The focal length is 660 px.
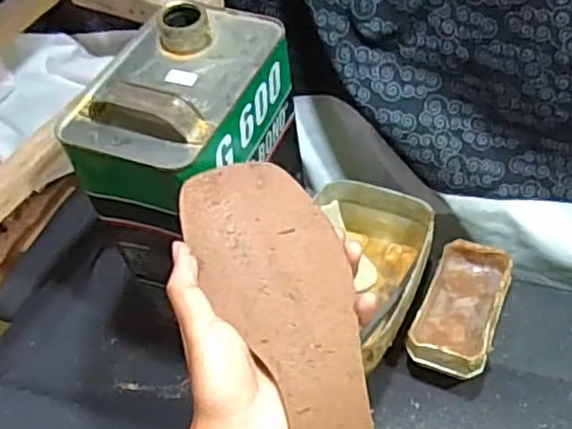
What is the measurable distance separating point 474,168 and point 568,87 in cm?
14.4

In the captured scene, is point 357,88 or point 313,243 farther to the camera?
point 357,88

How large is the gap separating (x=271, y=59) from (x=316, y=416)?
0.879 ft

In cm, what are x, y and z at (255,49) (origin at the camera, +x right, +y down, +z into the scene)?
(-2.1, -12.2, 50.6)

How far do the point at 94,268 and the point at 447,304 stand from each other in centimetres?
35.0

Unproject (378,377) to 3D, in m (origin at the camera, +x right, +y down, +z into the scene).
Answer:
(0.084, 0.149, 0.586)

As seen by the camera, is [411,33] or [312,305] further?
[411,33]

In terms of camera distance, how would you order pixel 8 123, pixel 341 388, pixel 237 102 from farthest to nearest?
pixel 8 123
pixel 237 102
pixel 341 388

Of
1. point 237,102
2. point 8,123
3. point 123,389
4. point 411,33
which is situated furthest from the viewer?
point 8,123

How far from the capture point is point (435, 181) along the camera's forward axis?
754 mm

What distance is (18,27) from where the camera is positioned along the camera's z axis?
71.1 centimetres

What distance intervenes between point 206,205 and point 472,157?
1.380 ft

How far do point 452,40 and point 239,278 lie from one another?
1.337ft

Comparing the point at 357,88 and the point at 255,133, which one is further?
the point at 357,88

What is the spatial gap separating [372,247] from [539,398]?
218 millimetres

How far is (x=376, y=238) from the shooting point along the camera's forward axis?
2.169 feet

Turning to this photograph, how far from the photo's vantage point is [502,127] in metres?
0.711

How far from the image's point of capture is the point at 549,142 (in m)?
0.698

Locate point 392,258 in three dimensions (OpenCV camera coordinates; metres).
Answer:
(0.106, 0.044, 0.646)

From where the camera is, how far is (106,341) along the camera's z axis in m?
0.655

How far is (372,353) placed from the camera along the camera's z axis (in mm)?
521

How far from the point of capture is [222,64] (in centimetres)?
50.2

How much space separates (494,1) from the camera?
62.0 centimetres
